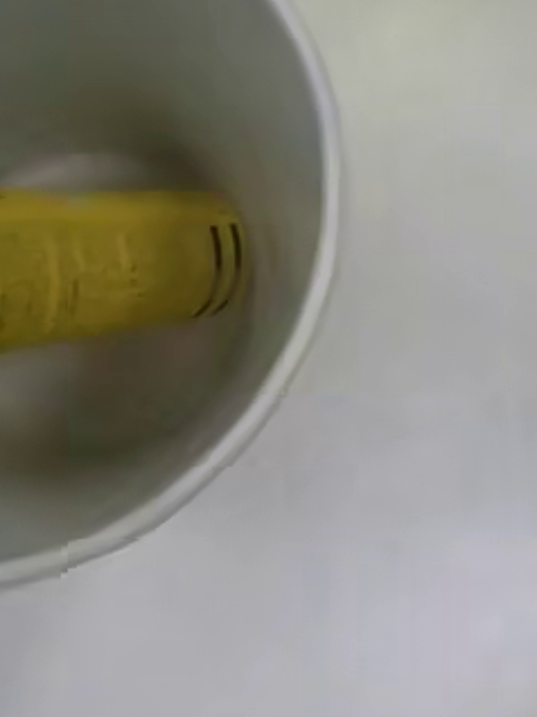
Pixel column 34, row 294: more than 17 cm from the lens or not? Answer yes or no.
Yes
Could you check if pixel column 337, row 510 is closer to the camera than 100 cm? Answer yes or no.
Yes
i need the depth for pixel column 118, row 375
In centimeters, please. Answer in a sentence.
From where the picture was taken, pixel column 118, row 375 is about 44.0 cm away.
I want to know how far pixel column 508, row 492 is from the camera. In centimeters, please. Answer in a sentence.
The z-distance from the camera to pixel column 508, row 492 is 45.2 cm.
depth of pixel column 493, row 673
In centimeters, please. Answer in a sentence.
The image puts pixel column 493, row 673 at a depth of 44.5 cm.
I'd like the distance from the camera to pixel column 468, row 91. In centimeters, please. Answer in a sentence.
Pixel column 468, row 91 has a depth from the camera of 46.8 cm.
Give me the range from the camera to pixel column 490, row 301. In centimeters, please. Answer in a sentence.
The distance from the camera to pixel column 490, row 301 comes out to 45.9 cm.
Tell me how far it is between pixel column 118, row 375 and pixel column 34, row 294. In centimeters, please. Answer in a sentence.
Measured point to point, pixel column 118, row 375 and pixel column 34, row 294 are 11.8 cm apart.
